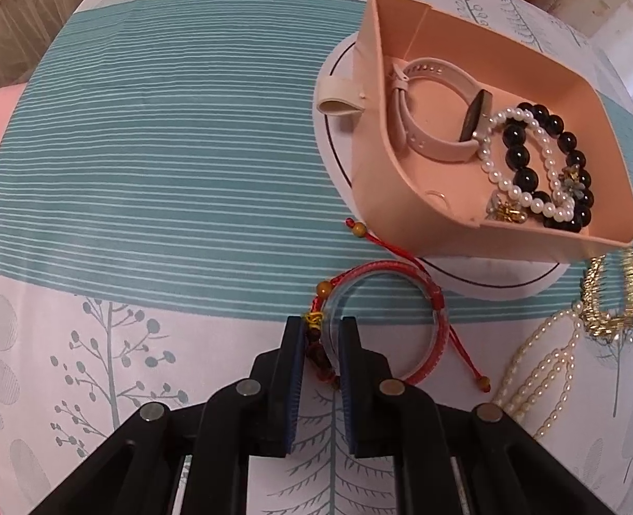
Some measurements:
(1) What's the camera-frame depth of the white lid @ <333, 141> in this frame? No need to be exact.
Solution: 0.15m
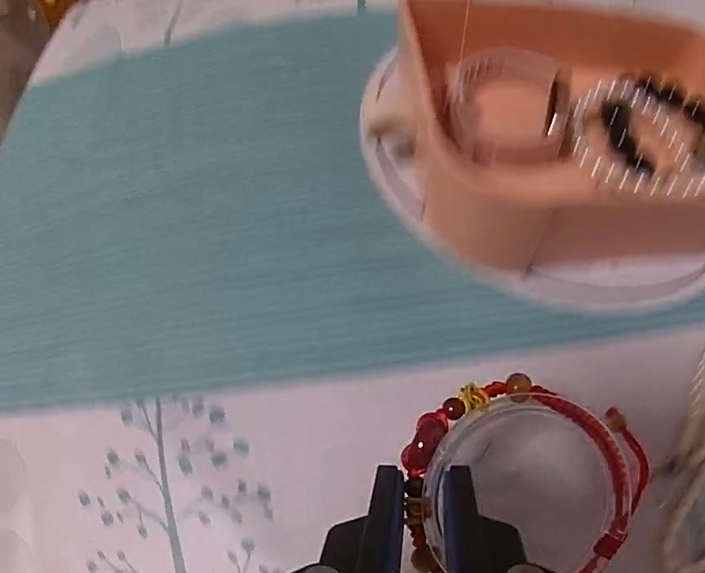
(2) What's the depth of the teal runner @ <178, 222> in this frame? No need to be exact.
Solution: 0.21m
